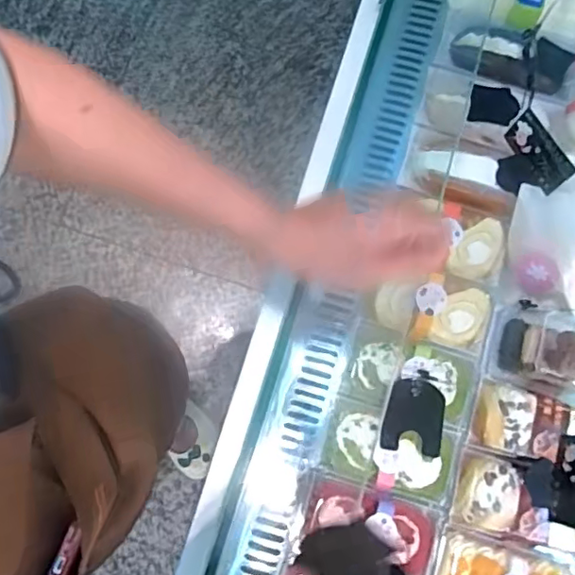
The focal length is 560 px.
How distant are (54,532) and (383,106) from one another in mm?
643

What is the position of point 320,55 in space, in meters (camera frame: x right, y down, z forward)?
(0.088, -0.619, 1.476)

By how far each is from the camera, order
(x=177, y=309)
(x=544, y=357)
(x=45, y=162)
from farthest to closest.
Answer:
(x=177, y=309)
(x=544, y=357)
(x=45, y=162)

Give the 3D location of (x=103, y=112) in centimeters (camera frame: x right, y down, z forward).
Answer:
(-10.6, -10.1, 32.2)

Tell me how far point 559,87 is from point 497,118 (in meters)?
0.111

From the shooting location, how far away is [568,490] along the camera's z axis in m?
0.563

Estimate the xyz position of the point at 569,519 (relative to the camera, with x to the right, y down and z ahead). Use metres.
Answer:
(0.278, 0.228, 0.561)

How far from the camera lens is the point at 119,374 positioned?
49.7cm

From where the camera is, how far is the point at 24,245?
4.509 ft

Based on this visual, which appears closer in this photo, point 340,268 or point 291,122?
point 340,268

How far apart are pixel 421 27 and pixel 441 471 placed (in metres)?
0.607

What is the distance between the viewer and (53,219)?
140.6 centimetres

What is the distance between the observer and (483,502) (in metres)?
0.634

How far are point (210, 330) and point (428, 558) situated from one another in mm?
819

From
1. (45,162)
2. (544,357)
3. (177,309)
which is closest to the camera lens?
(45,162)

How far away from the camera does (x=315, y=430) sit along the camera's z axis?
0.689 meters

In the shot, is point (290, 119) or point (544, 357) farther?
point (290, 119)

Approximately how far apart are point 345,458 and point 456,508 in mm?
138

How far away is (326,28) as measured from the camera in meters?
1.491

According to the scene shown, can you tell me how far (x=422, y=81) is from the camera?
770 millimetres

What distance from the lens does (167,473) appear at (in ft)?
4.231

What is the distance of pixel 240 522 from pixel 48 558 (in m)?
0.315

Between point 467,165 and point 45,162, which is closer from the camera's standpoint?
point 45,162
